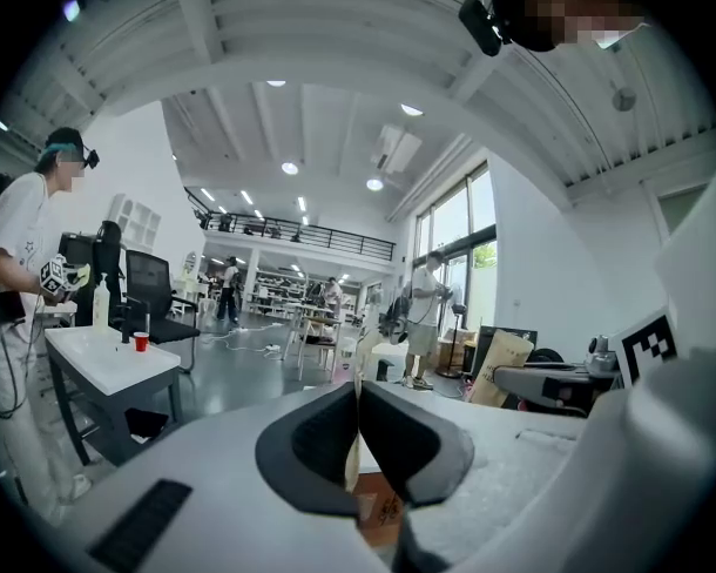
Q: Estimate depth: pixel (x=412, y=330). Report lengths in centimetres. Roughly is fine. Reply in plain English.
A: The camera is separated from pixel (x=412, y=330) by 193 cm.
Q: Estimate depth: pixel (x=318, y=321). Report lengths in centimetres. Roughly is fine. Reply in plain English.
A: The camera is separated from pixel (x=318, y=321) by 164 cm.
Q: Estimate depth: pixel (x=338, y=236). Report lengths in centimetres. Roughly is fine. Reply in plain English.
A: The camera is separated from pixel (x=338, y=236) by 625 cm.
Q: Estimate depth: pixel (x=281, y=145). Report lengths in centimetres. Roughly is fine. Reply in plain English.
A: The camera is separated from pixel (x=281, y=145) by 476 cm.
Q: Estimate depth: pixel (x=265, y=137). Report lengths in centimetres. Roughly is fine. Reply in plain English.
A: The camera is separated from pixel (x=265, y=137) by 442 cm.
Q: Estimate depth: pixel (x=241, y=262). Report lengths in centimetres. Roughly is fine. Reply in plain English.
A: The camera is separated from pixel (x=241, y=262) by 571 cm.
